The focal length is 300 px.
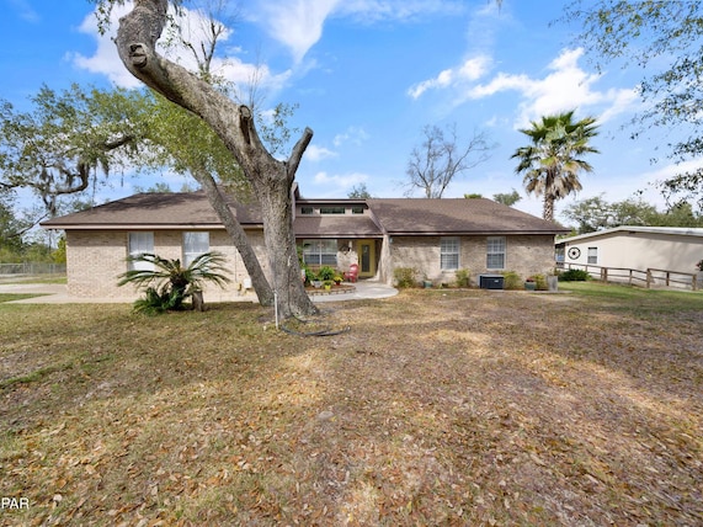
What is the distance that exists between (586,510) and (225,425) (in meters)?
2.96

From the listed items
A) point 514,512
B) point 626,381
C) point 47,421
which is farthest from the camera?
point 626,381

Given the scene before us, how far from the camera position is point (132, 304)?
965 cm

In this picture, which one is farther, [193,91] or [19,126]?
[19,126]

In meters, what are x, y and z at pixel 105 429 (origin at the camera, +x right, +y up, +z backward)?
(-2.46, -1.65, -2.84)

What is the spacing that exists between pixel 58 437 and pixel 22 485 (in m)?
0.62

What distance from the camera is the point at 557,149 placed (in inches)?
697

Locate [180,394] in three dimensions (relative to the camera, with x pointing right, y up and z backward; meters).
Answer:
(-2.12, -1.62, -3.57)

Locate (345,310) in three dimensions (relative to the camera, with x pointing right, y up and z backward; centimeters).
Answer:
(-21, -133, -840)

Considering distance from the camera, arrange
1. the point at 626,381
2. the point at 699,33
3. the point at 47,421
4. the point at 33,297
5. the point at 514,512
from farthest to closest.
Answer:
the point at 33,297
the point at 699,33
the point at 626,381
the point at 47,421
the point at 514,512

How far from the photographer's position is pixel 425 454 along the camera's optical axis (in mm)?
2592

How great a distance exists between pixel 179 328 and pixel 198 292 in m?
1.92

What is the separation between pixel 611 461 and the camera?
263 cm

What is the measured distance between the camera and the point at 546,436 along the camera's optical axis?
9.53ft

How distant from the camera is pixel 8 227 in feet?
89.9

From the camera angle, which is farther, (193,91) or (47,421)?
(193,91)

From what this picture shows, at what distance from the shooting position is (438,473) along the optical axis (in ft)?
7.84

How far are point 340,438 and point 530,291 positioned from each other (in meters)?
13.2

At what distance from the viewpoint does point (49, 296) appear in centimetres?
1140

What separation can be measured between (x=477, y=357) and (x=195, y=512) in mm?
4263

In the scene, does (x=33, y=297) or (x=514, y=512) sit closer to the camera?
(x=514, y=512)

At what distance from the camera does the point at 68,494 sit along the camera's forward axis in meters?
2.06

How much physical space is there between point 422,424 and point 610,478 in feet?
4.64
